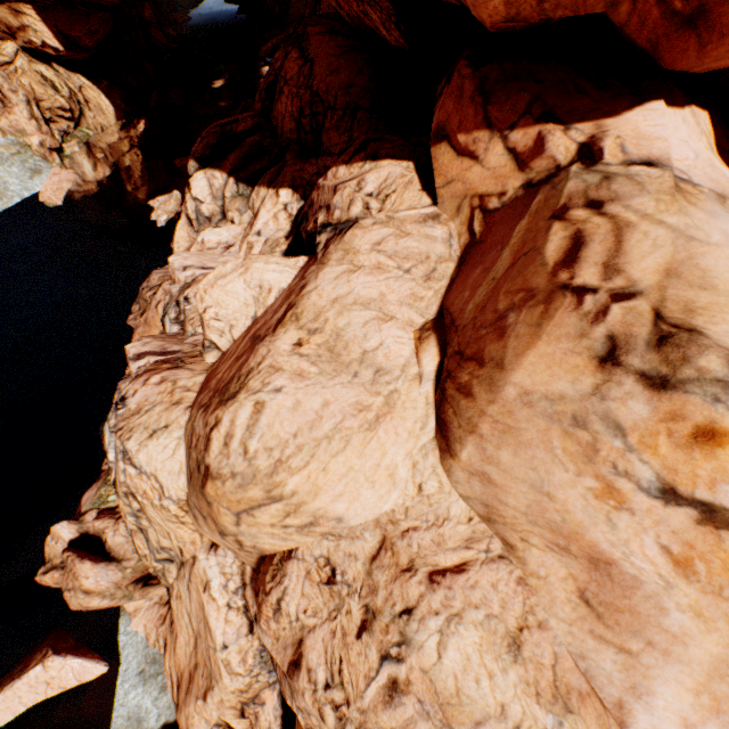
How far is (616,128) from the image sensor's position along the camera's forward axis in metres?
5.96

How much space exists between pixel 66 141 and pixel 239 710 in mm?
34442

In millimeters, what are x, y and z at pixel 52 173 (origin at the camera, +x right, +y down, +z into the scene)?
(-19685, -12055, 23031)

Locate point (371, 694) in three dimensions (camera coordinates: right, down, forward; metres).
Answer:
(0.09, 3.91, 4.32)

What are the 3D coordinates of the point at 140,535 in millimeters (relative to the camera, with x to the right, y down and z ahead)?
(-5503, 4214, 8961)

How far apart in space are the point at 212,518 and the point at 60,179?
28.1 m

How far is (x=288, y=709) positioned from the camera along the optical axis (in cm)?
704

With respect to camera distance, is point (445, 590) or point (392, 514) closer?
point (445, 590)

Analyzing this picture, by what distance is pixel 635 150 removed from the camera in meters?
5.62

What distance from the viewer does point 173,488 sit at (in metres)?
6.98

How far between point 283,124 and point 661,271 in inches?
587

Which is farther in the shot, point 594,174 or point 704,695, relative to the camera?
point 594,174

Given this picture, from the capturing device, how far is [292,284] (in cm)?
794

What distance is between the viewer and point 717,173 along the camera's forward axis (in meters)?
5.90

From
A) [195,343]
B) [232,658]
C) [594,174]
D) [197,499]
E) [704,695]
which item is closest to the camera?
[704,695]

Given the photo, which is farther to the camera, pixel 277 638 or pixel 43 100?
pixel 43 100

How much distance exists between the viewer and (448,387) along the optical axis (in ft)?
19.0

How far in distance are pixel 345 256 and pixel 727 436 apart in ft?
19.9

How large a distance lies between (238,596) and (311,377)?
15.0ft

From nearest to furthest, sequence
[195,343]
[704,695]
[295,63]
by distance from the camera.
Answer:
1. [704,695]
2. [195,343]
3. [295,63]

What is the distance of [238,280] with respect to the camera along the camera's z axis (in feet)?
26.8

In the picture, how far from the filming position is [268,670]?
22.9 feet

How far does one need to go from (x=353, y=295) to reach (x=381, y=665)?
17.8 ft
